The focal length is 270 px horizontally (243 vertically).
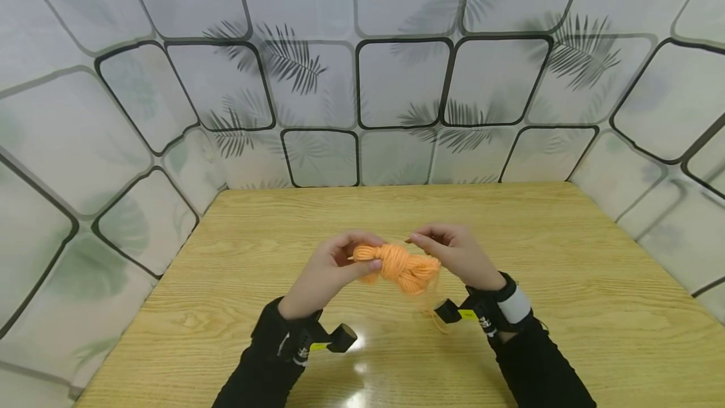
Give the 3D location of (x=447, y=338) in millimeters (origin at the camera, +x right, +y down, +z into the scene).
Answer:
(139, 242, 438)

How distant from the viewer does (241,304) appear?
1.627 feet

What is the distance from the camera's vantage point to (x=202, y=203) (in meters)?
0.687

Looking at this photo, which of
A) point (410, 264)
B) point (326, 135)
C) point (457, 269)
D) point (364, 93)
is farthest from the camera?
point (326, 135)

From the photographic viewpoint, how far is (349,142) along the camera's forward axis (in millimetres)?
670

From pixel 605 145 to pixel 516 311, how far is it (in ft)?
1.957

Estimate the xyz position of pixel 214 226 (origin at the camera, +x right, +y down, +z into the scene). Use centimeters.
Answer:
(-35.5, 6.1, 65.8)

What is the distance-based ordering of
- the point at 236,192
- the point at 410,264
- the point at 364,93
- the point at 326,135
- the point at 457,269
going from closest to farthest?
the point at 410,264 < the point at 457,269 < the point at 364,93 < the point at 326,135 < the point at 236,192

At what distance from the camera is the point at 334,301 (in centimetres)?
49.8

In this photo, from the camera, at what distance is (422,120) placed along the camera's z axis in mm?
635

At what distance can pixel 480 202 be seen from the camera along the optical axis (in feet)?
2.303

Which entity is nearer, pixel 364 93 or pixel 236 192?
pixel 364 93

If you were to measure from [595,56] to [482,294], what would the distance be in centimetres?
58.9

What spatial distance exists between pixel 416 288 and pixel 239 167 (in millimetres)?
605

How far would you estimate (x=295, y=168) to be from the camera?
2.396ft

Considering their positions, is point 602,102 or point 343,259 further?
point 602,102

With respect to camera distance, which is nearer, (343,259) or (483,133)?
(343,259)

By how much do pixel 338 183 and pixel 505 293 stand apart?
0.538 metres

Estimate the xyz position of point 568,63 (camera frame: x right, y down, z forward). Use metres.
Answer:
(0.421, -0.317, 0.554)

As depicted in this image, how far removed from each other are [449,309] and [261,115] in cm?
57.8

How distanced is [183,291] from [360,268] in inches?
16.60

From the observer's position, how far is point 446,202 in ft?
2.333

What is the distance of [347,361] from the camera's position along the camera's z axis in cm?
41.7
